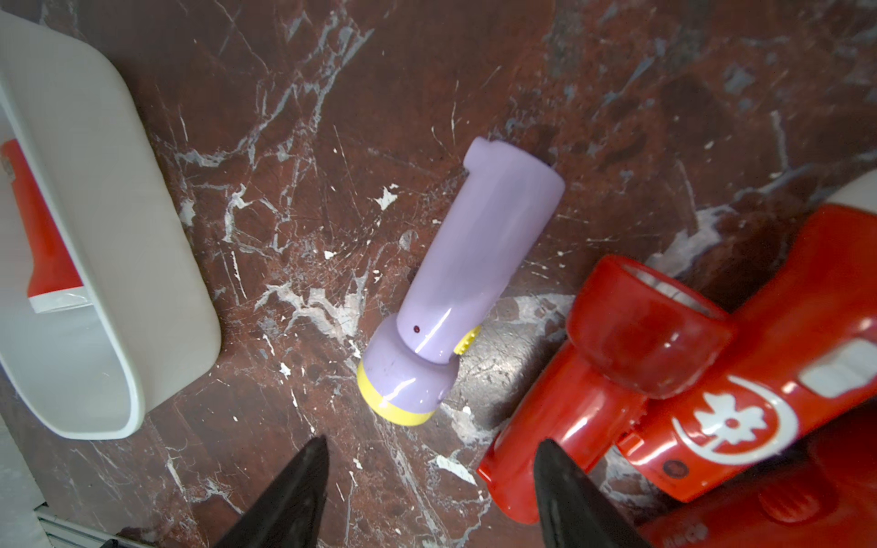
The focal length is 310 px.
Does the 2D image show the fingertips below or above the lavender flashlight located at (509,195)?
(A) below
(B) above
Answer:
A
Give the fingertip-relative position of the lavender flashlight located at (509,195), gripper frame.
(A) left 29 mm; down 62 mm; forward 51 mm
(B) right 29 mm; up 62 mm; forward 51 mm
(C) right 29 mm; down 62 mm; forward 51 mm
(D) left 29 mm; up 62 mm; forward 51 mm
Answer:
B
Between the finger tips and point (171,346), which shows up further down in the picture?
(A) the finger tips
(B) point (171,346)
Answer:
A
